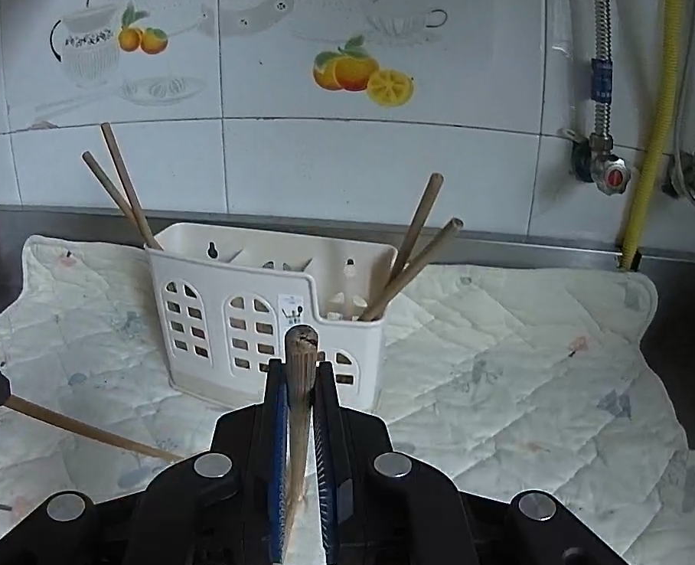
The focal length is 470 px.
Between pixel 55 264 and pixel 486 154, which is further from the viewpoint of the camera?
pixel 55 264

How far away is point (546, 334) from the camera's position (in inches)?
18.99

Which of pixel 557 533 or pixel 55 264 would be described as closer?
pixel 557 533

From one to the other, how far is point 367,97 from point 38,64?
16.48 inches

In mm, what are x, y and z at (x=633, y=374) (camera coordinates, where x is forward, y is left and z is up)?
(440, -314, -103)

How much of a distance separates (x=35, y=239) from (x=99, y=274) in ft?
0.379

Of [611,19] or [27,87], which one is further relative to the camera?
[27,87]

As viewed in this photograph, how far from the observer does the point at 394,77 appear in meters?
0.430

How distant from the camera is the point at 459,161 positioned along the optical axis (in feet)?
1.509

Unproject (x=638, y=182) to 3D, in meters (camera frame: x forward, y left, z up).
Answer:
(0.433, -0.320, 0.102)

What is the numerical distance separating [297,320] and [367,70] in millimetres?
258

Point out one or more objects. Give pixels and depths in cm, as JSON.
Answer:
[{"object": "chopstick", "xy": [299, 372], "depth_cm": 12.2}, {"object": "yellow hose", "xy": [670, 43], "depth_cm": 32.4}]

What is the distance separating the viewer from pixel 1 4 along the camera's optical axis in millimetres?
417

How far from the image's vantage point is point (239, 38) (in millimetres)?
428

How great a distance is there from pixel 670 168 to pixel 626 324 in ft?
0.590

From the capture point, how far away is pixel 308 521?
29.2cm

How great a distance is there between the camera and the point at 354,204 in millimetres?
497

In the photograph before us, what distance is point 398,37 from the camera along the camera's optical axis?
0.412m
